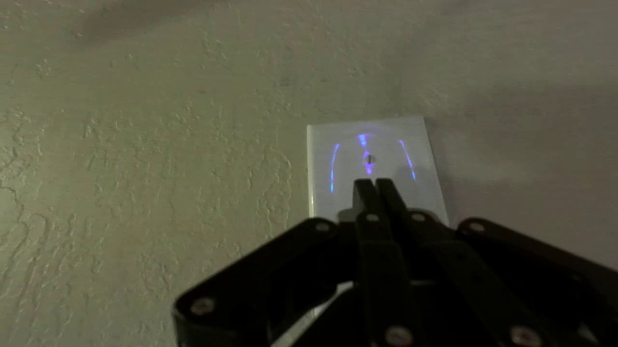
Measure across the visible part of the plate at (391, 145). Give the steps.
Actual size ≈ 8.2 cm
Edge pixels: (308, 174), (437, 170)
Size in pixels = sqrt((437 - 308)^2 + (174 - 170)^2) = 129 px
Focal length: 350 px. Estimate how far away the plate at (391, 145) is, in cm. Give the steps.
Distance from the camera = focal length * actual size / size in pixels = 350 * 8.2 / 129 = 22.2 cm
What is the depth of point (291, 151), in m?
0.243
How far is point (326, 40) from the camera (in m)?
0.286
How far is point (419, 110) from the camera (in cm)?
24.6
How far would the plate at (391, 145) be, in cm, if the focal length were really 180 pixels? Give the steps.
Distance from the camera = focal length * actual size / size in pixels = 180 * 8.2 / 129 = 11.4 cm
